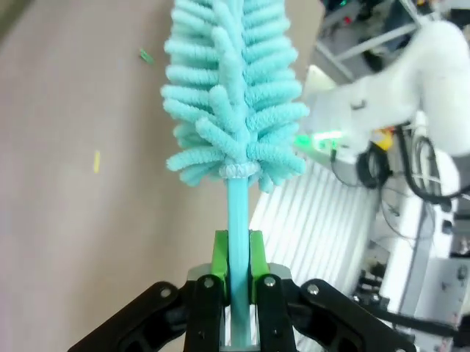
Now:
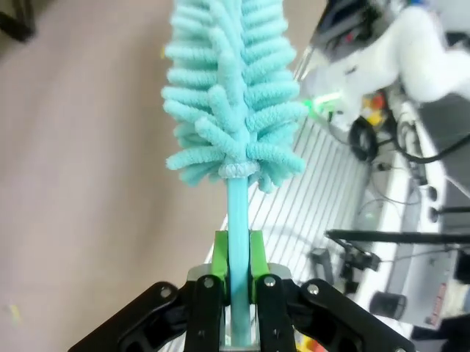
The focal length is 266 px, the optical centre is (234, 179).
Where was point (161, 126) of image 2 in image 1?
[114, 264]
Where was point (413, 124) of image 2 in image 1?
[428, 136]
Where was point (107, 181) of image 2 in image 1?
[73, 331]
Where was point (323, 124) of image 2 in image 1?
[324, 163]
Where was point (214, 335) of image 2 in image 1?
on the gripper
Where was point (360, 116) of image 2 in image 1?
[369, 140]
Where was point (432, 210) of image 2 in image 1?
[446, 222]
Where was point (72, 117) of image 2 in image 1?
[15, 273]
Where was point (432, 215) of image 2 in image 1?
[446, 228]
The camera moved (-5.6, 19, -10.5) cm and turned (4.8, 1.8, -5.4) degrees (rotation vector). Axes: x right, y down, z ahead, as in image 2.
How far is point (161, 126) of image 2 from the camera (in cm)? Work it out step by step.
In image 1: (114, 264)
Lens distortion: too large to triangulate
Depth ≈ 37.9 cm
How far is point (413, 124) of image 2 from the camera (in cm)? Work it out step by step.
In image 1: (428, 136)
Lens distortion: too large to triangulate
Depth ≈ 86.2 cm
